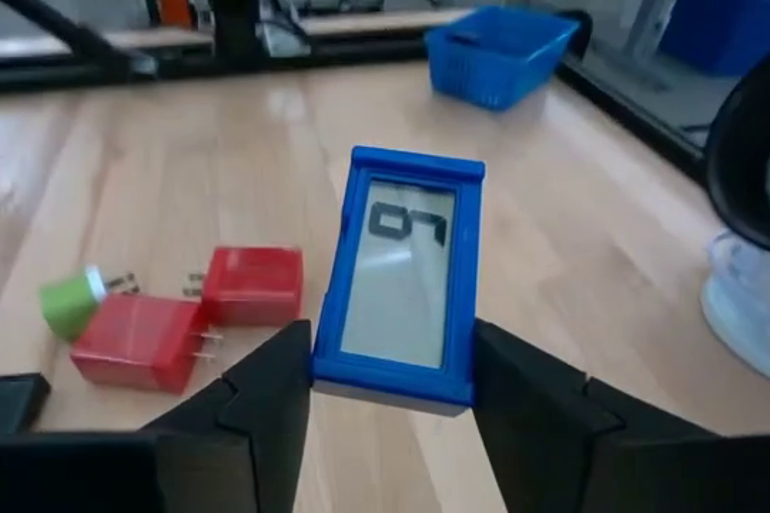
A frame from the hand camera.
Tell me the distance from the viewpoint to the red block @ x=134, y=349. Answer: 9.3 in
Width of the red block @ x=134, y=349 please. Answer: 2.4 in
